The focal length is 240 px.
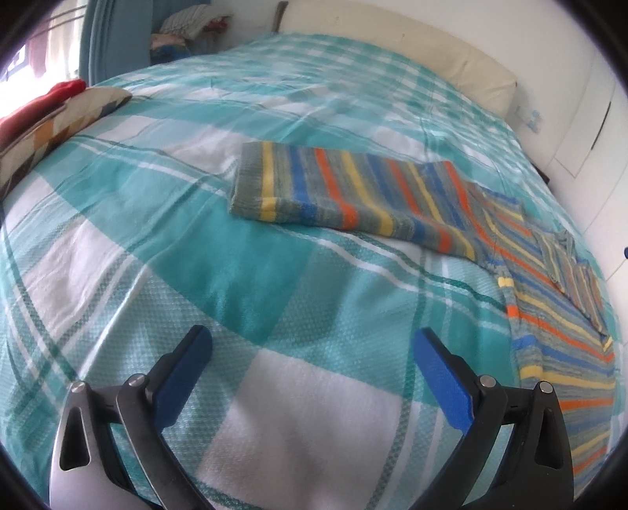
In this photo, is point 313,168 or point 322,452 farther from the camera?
point 313,168

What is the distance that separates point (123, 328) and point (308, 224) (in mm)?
129

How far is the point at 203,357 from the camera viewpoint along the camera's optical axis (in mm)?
91

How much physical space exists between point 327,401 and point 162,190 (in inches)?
6.91

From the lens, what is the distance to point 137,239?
0.125 meters

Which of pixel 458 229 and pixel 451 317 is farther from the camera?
pixel 458 229

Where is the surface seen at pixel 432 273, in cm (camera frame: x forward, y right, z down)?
(15.7, 8.7, 1.2)

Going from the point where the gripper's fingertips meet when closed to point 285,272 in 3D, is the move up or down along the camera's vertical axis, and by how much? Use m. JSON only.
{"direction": "up", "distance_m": 0.026}

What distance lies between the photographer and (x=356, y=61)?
93.4 cm

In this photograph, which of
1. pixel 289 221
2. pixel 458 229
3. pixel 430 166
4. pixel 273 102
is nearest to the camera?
pixel 289 221

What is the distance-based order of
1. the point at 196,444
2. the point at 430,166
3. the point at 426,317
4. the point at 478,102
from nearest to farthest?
the point at 196,444 → the point at 426,317 → the point at 430,166 → the point at 478,102

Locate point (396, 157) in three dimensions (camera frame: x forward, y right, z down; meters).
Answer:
(0.254, 0.101, -0.117)

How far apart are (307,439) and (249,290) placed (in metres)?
0.082

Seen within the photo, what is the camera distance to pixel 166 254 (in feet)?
0.408

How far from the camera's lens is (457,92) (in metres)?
0.941

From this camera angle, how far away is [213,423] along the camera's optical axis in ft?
0.264

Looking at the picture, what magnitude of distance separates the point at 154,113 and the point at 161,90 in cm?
16.8

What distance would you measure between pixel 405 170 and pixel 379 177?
4.3 centimetres

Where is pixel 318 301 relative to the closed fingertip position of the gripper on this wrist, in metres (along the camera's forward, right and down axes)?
(0.002, 0.005, -0.011)

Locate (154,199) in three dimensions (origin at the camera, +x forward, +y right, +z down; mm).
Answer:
(147, -114, -43)

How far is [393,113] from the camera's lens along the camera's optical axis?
1.355 feet

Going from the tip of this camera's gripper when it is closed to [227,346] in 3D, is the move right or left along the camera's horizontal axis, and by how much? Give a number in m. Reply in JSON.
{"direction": "left", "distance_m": 0.039}

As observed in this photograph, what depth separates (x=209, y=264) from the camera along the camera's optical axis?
0.130m

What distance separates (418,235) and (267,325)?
0.129m

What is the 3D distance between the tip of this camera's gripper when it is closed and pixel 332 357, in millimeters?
28

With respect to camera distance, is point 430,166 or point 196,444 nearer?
point 196,444

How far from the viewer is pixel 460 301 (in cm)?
14.4
